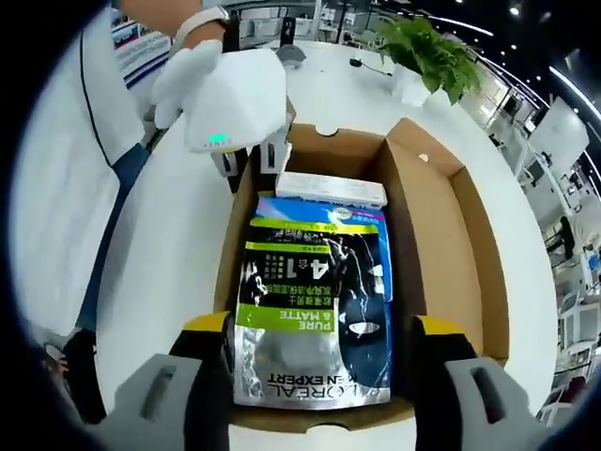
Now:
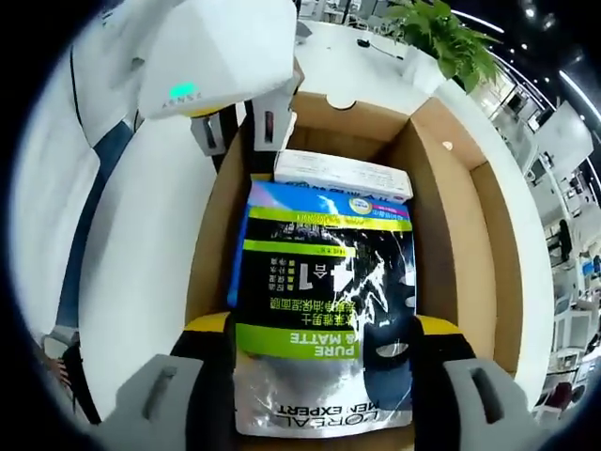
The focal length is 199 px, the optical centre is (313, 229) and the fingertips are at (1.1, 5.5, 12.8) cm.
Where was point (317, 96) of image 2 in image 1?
[308, 126]
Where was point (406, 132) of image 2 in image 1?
[383, 149]
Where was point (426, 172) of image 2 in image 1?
[397, 183]
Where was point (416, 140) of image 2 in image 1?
[390, 156]
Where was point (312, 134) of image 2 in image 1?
[306, 157]
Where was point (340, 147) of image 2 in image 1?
[329, 165]
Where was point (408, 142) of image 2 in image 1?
[385, 157]
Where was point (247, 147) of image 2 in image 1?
[255, 171]
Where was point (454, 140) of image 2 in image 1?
[430, 152]
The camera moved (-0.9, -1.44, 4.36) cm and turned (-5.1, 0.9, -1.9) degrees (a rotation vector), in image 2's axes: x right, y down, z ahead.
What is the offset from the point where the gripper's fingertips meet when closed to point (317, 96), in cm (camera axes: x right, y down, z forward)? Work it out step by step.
Match in image 1: (308, 126)
Lens distortion: too large to triangulate
Estimated depth ≈ 15.3 cm
Right of the camera ≈ 0.4 cm
Down from the camera ≈ -12.2 cm
From the fingertips = (right, down, depth) - fingertips = (0.4, -12.2, 15.3) - (1.1, 5.5, 12.8) = (-0.7, -17.7, 2.5) cm
Between the fingers? no
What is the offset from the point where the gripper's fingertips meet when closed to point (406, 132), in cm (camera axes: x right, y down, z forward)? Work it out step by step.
Match in image 1: (383, 149)
Lens distortion: too large to triangulate
Estimated depth ≈ 17.0 cm
Right of the camera ≈ 9.5 cm
Down from the camera ≈ -10.0 cm
From the fingertips = (right, down, depth) - fingertips = (9.5, -10.0, 17.0) - (1.1, 5.5, 12.8) = (8.4, -15.5, 4.2) cm
Between the fingers? no
